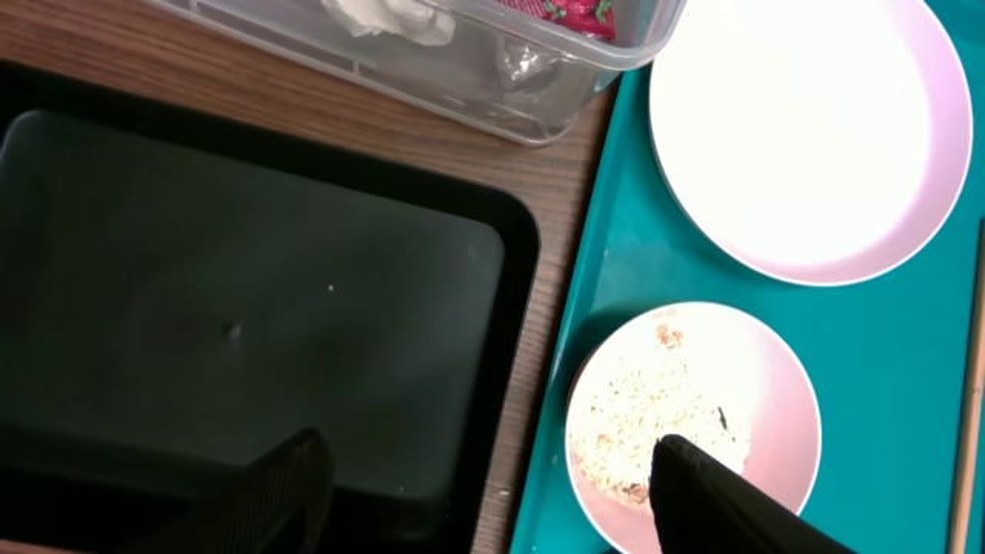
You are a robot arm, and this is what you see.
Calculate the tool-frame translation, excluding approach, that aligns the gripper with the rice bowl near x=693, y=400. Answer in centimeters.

Right by 10.3 cm / down by 9.7 cm

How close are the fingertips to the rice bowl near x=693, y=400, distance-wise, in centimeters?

19.4 cm

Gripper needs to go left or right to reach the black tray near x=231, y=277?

Left

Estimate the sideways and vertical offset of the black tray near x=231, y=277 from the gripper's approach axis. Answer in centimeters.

Left by 12.9 cm / down by 3.6 cm

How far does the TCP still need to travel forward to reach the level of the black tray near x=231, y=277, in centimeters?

15.0 cm

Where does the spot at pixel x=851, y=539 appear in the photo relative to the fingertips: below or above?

Below

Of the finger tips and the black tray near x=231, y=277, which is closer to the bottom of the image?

The finger tips

